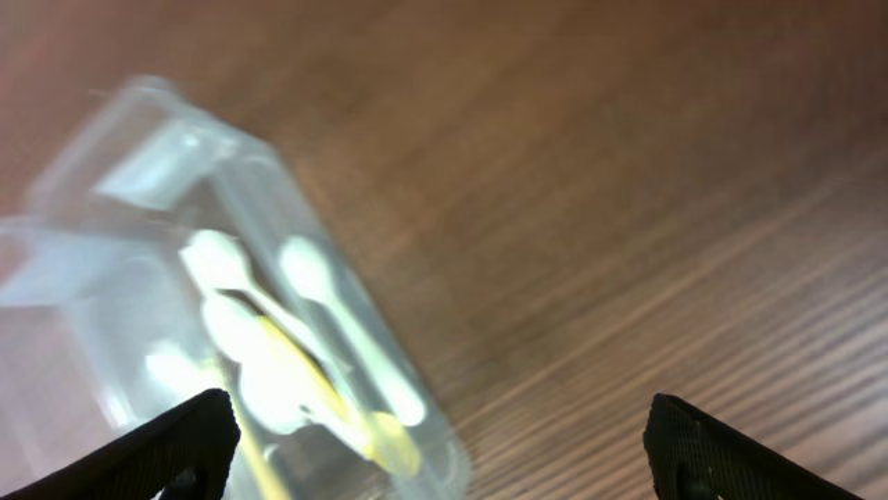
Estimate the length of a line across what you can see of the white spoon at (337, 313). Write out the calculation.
Physical span ≈ 15.8 cm
Edge pixels: (289, 241), (413, 426)
Span in the image = √((413 − 289)² + (426 − 241)²) = 223 px
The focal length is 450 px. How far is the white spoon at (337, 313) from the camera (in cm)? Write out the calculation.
Distance from the camera = focal length × physical span ÷ span in the image = 450 × 15.8 ÷ 223 = 31.9 cm
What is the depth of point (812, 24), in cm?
25.0
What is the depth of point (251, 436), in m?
0.341
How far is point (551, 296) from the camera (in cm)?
28.5
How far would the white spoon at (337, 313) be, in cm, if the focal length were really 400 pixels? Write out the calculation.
Distance from the camera = focal length × physical span ÷ span in the image = 400 × 15.8 ÷ 223 = 28.3 cm
